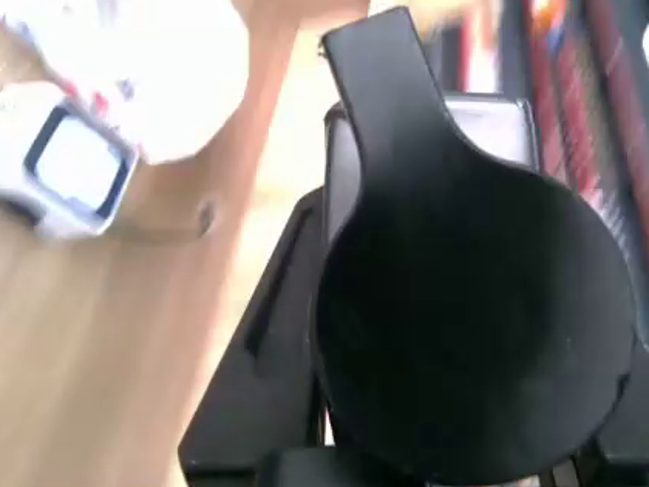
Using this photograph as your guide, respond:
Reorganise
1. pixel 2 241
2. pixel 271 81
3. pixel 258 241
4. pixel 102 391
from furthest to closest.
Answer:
pixel 271 81 → pixel 258 241 → pixel 102 391 → pixel 2 241

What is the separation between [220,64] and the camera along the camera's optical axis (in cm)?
62.9

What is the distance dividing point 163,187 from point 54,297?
0.225 m

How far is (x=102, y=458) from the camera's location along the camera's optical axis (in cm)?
58.3

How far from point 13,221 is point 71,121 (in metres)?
0.110

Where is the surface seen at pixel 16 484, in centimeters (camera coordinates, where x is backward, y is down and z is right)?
(-48.5, 21.9, -27.9)

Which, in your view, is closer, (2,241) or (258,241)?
(2,241)

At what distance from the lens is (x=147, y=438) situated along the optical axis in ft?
2.132

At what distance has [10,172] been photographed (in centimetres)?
43.0

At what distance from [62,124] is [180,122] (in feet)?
0.474

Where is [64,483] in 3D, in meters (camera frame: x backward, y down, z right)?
(-0.530, 0.240, -0.259)

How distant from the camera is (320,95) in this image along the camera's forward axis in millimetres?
963

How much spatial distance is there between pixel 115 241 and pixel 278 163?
0.349 m

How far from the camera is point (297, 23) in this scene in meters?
1.092

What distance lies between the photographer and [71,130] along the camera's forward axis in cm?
48.0

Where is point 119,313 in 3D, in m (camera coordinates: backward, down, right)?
(-0.617, 0.081, -0.239)

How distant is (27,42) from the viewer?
0.499 m

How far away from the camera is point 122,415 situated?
0.615 m

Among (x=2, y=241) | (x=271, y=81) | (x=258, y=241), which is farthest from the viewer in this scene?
(x=271, y=81)

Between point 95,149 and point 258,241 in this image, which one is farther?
point 258,241

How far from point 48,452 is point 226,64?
472 millimetres

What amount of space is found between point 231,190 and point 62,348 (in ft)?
1.312

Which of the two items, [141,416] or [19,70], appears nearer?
[19,70]
